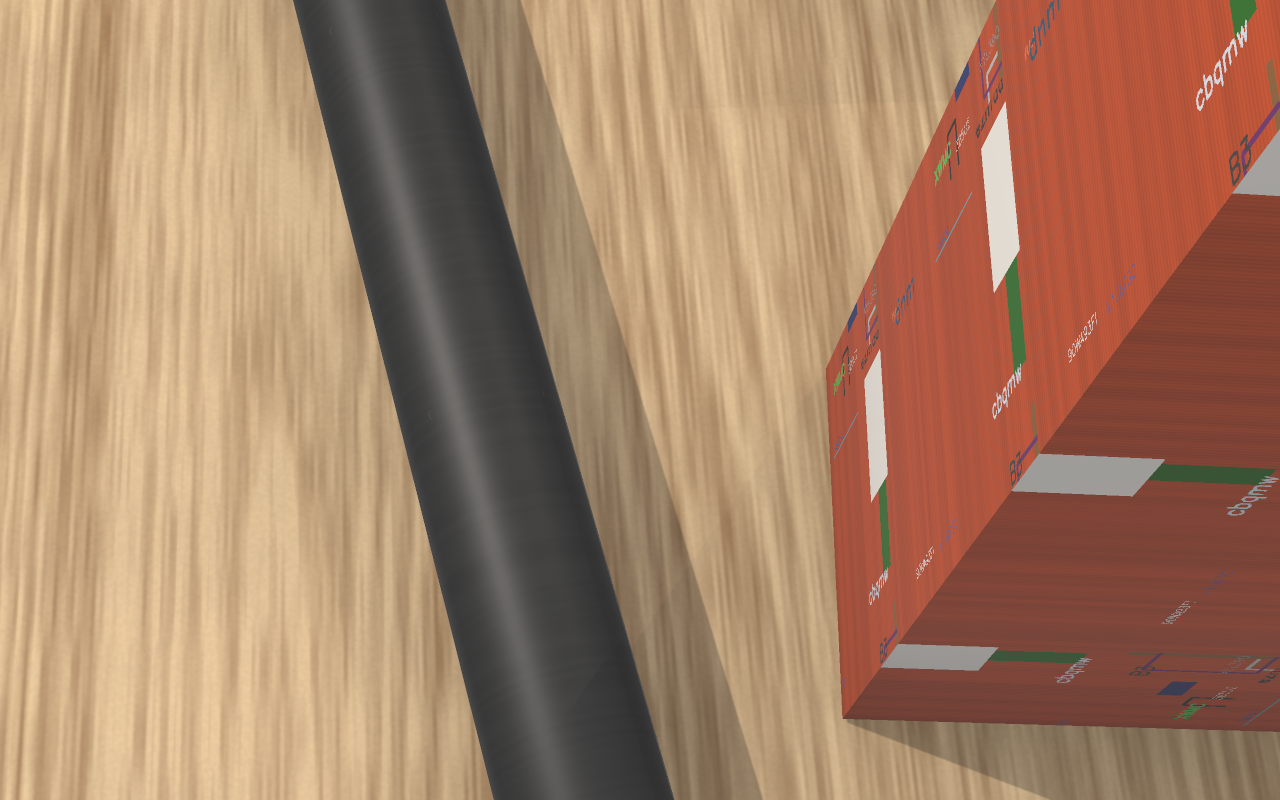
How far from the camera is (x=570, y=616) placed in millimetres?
289

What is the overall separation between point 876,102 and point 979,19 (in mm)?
28

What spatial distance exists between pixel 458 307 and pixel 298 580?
0.049 metres

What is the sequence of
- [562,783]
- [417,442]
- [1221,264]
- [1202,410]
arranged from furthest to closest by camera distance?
[417,442] → [562,783] → [1202,410] → [1221,264]

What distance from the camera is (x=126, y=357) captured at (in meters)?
0.325

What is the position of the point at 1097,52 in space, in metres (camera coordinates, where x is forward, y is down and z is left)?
(0.208, -0.035, -0.047)

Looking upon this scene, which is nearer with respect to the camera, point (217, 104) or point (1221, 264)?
point (1221, 264)

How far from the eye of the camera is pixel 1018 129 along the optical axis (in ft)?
0.768

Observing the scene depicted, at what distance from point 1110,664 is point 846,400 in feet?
0.196

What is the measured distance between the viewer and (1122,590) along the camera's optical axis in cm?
26.0

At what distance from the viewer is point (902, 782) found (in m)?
0.310

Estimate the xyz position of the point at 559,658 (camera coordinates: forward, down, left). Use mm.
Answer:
(286, 36, 11)

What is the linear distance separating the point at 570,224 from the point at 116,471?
0.280 feet

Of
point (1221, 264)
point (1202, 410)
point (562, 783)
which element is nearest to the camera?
point (1221, 264)

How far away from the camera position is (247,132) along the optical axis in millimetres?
345

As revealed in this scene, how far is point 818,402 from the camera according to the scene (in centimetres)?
33.6

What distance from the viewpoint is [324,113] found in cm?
33.1

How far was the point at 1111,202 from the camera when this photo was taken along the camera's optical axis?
0.660 ft

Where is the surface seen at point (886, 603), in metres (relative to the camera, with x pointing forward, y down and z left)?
(0.287, 0.029, -0.035)

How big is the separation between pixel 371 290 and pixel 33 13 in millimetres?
86

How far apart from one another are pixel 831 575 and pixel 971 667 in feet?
0.128

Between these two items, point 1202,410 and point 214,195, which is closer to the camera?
point 1202,410
